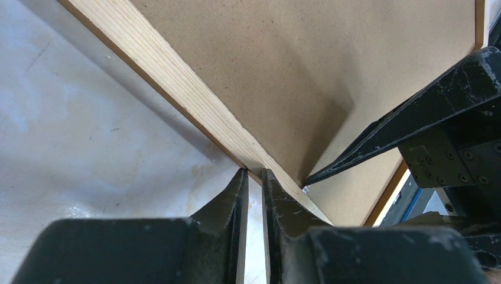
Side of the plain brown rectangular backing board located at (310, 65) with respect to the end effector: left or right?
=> That's right.
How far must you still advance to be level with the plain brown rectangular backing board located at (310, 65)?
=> 6.2cm or so.
